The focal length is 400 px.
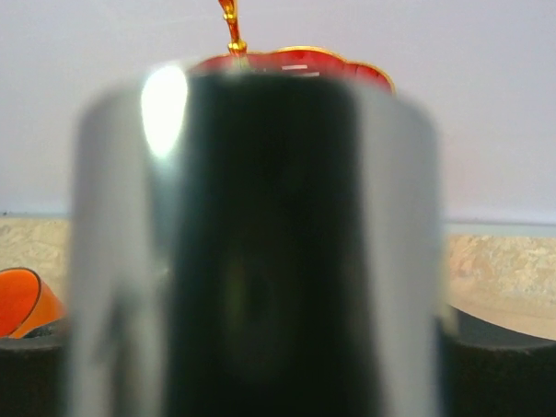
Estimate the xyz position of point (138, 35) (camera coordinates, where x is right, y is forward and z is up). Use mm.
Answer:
(-136, 389, 169)

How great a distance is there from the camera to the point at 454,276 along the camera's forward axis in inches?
15.97

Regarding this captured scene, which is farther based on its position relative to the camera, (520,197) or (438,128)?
(520,197)

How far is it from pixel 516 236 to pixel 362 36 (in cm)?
27.2

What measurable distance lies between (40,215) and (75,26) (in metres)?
0.303

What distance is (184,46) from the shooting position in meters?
0.389

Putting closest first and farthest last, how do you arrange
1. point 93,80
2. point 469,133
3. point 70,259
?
point 469,133 < point 93,80 < point 70,259

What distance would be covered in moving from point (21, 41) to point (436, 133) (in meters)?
0.442

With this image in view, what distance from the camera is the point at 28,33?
0.408 metres

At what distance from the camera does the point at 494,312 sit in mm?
371

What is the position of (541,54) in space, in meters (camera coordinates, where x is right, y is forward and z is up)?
(0.222, 0.338, 0.130)

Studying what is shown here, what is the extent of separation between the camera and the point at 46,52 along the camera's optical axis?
419 mm

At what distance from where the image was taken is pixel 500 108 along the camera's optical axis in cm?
37.7

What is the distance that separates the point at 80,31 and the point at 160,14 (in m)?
0.092

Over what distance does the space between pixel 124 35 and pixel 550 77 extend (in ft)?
1.293

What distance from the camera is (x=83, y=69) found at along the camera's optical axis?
0.427m

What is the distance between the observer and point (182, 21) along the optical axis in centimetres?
37.2

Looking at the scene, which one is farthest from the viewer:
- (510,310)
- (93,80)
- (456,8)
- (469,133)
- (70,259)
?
(70,259)

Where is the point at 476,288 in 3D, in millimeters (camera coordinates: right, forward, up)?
(195, 393, -79)

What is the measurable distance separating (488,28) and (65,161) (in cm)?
50.3

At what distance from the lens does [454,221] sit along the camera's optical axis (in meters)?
0.466

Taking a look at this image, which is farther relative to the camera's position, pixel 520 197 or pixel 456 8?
pixel 520 197

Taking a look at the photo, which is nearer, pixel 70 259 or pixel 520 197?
pixel 520 197
